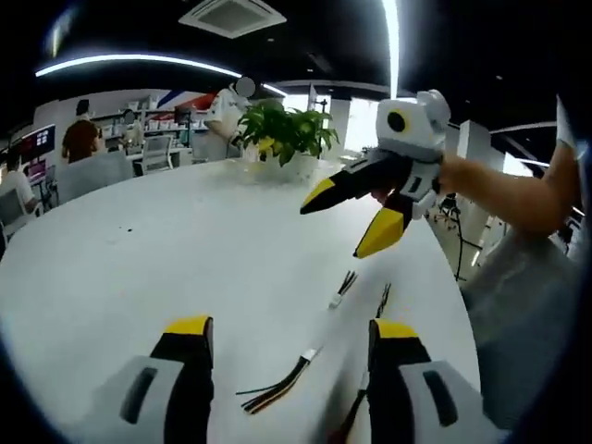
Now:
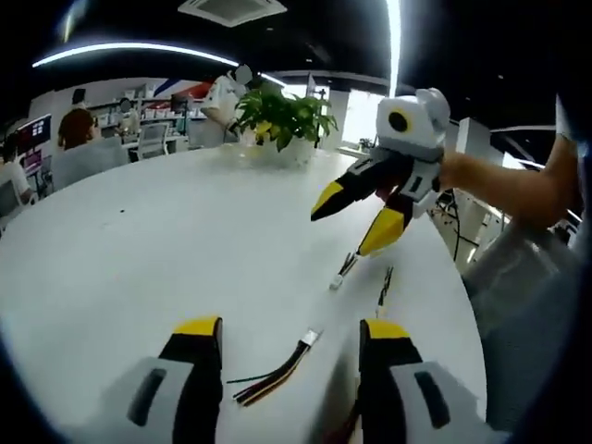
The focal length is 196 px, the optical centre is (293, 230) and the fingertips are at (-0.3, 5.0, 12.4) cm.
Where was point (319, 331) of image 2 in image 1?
[318, 348]
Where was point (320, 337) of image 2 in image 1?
[320, 352]
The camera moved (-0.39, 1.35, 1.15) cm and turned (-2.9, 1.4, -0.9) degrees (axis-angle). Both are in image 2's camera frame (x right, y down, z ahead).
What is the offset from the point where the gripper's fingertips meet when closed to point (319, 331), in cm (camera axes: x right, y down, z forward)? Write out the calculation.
Match in image 1: (318, 348)
Lens distortion: too large to triangulate
Depth ≈ 14.6 cm
Right of the camera ≈ 2.1 cm
Down from the camera ≈ 8.4 cm
From the fingertips = (right, down, depth) − fingertips = (2.1, 8.4, 14.6) − (-0.3, 5.0, 12.4) = (2.4, 3.4, 2.2) cm
Between the fingers? no
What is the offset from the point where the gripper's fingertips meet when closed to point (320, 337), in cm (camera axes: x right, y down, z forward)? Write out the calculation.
Match in image 1: (320, 352)
Lens distortion: too large to triangulate
Depth ≈ 14.2 cm
Right of the camera ≈ 2.2 cm
Down from the camera ≈ 8.7 cm
From the fingertips = (right, down, depth) − fingertips = (2.2, 8.7, 14.2) − (-0.3, 5.0, 12.4) = (2.5, 3.7, 1.8) cm
Between the fingers? no
